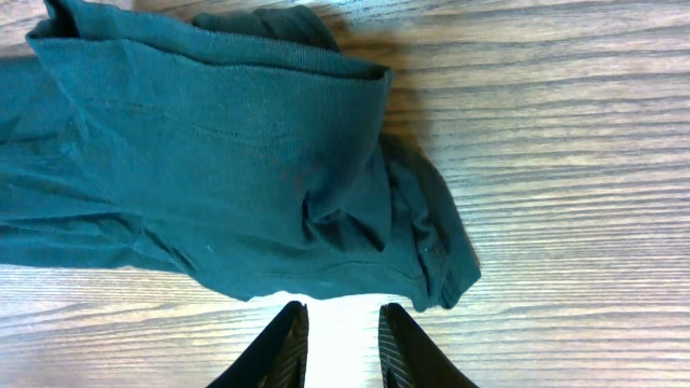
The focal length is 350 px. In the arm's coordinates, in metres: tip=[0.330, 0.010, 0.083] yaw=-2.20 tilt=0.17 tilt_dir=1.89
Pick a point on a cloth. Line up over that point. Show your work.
Cloth: pixel (223, 107)
Spot straight below the gripper: (357, 191)
Gap right in the image: about -0.055 m
Gap up in the image: about 0.034 m
Image right, in the arm's axes = (cos(yaw), sin(yaw)) = (cos(-2.20), sin(-2.20)) = (-0.589, -0.808)
Image up, in the arm's axes = (-sin(yaw), cos(yaw)) = (0.808, -0.589)
Move = gap right * image right + gap up * image up = -0.055 * (-0.589, -0.808) + 0.034 * (0.808, -0.589) = (0.060, 0.024) m
Target = tip + move = (0.330, 0.010) + (0.060, 0.024) = (0.390, 0.034) m
Distance to move = sqrt(0.060^2 + 0.024^2) = 0.065 m
Lined up to begin with (within 0.02 m)? 0.065 >= 0.02, so no
